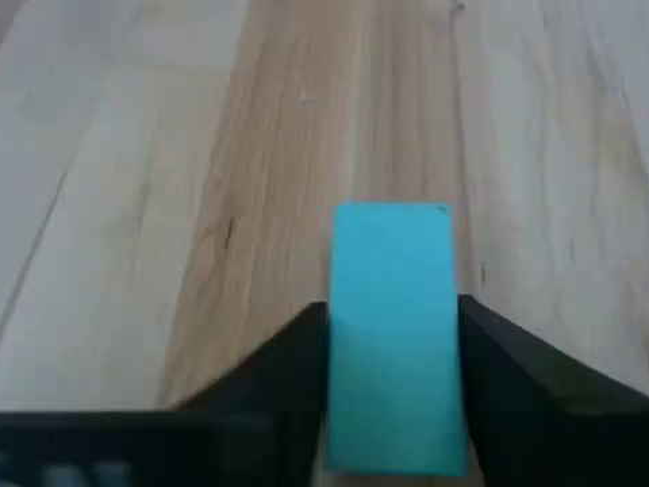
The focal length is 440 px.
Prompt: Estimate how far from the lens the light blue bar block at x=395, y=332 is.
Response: 89 mm.

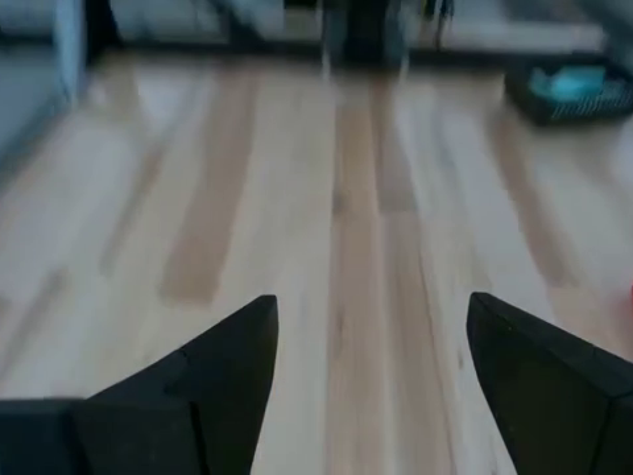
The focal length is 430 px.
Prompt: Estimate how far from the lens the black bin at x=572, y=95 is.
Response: 494 mm.

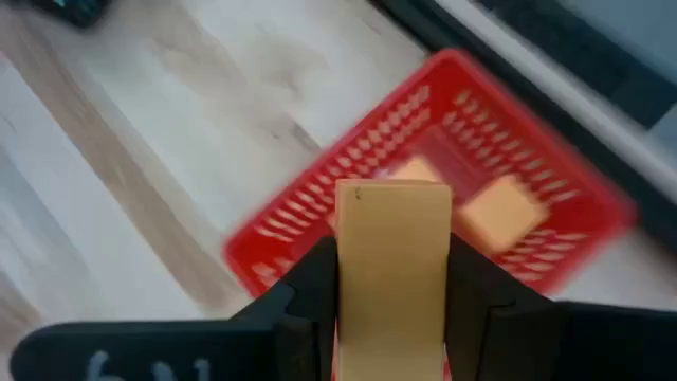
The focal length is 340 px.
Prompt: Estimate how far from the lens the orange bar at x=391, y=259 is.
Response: 87 mm.

